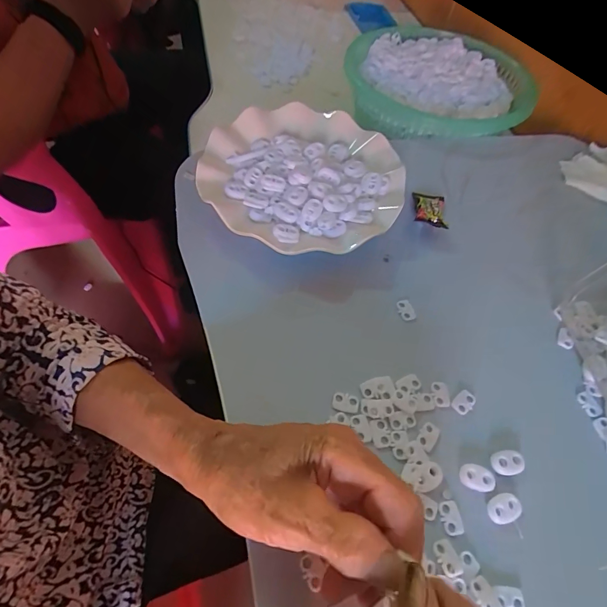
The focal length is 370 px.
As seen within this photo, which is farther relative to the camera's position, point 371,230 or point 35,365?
point 371,230

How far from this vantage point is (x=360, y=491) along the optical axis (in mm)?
176

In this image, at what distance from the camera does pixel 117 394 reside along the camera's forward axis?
23.1 centimetres

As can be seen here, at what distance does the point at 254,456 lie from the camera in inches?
7.10

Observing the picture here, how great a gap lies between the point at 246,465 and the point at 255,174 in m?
0.252

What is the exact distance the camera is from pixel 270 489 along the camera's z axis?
0.167 m

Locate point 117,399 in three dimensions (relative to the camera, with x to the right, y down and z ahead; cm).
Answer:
(-11.4, 5.9, 23.1)

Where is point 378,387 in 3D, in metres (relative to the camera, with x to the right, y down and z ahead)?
(0.053, 0.060, 0.265)

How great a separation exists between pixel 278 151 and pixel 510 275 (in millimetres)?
241

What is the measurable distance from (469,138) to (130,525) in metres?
0.525

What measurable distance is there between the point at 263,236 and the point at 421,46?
38.7 centimetres

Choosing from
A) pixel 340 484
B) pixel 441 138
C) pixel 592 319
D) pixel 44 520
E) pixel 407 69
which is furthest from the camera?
pixel 407 69

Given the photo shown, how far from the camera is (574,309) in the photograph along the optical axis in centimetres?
30.8

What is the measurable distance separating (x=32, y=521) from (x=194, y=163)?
300mm

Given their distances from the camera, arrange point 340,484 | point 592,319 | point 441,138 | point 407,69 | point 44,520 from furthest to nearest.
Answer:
point 407,69 → point 441,138 → point 592,319 → point 44,520 → point 340,484

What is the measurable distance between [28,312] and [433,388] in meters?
0.298

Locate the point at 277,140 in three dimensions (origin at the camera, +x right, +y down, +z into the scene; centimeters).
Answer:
(-2.5, -15.7, 36.2)

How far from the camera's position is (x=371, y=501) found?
0.565 ft

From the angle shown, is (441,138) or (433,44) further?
(433,44)

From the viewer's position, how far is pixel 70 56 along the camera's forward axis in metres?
0.497

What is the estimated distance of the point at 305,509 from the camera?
16.1cm

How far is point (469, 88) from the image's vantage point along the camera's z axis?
449 mm

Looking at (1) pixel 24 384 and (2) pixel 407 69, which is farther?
(2) pixel 407 69
